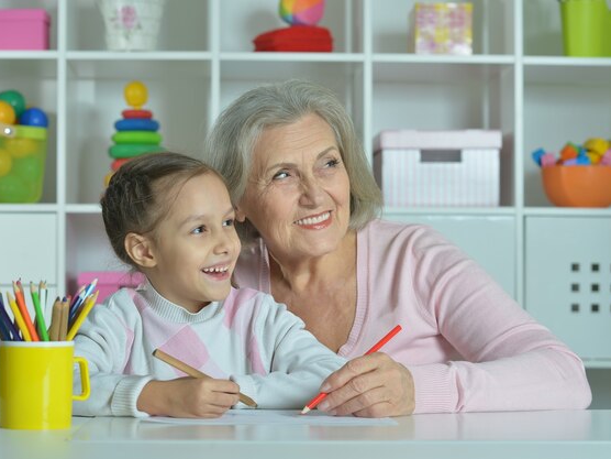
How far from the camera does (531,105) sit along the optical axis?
3.63 meters

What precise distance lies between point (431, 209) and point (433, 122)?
498mm

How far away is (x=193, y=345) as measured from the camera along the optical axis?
1.55m

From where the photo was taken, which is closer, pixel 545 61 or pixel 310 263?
pixel 310 263

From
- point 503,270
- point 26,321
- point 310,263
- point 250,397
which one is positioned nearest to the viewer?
point 26,321

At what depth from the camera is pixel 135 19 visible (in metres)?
3.20

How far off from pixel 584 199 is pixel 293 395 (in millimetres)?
2085

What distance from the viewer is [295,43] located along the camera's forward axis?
321 cm

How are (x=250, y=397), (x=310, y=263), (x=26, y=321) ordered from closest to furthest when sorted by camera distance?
(x=26, y=321) → (x=250, y=397) → (x=310, y=263)

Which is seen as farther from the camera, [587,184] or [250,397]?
[587,184]

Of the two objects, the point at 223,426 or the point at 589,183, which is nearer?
the point at 223,426

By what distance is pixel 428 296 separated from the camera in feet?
6.22

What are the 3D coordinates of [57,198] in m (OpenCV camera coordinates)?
(-0.71, -0.09, 3.17)

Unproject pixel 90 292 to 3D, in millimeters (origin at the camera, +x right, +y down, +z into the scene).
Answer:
(-236, 69, 1220)

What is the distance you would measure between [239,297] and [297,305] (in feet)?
1.22

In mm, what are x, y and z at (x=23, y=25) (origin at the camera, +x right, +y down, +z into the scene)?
(-816, -588, 3207)

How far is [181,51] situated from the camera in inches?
138

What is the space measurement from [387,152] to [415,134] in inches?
3.8

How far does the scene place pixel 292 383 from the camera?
140cm

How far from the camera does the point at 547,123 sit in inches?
143

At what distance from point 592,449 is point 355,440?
0.23 meters

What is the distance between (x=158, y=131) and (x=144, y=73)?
0.19 m

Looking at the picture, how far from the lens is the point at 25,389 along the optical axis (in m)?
1.15
